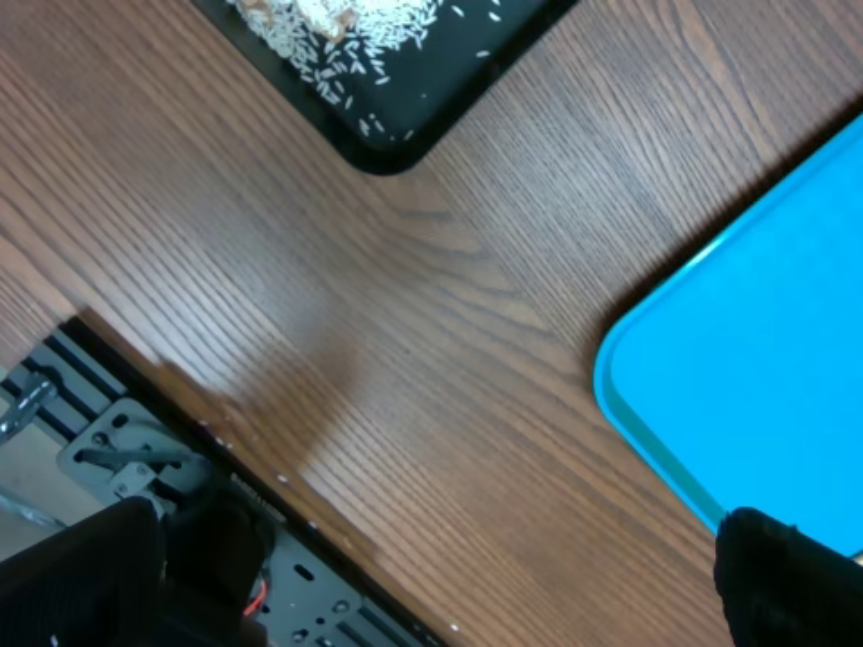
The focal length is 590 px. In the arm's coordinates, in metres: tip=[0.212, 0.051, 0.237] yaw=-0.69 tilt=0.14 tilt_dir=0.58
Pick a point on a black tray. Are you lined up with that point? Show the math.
Black tray: at (437, 74)
Going straight down, the gripper lands at: (423, 246)
Offset right in the image: about 0.007 m
Offset up in the image: about 0.090 m
Image right, in the arm's axes = (cos(yaw), sin(yaw)) = (cos(-0.69), sin(-0.69)) = (0.771, -0.637)
Image up, in the arm's axes = (-sin(yaw), cos(yaw)) = (0.637, 0.771)
Move = offset right * image right + offset up * image up = 0.007 * (0.771, -0.637) + 0.090 * (0.637, 0.771) = (0.063, 0.065) m
New position = tip + move = (0.212, 0.051) + (0.063, 0.065) = (0.275, 0.116) m
Distance to move = sqrt(0.063^2 + 0.065^2) = 0.091 m
Lined up (within 0.02 m)? 0.091 >= 0.02, so no
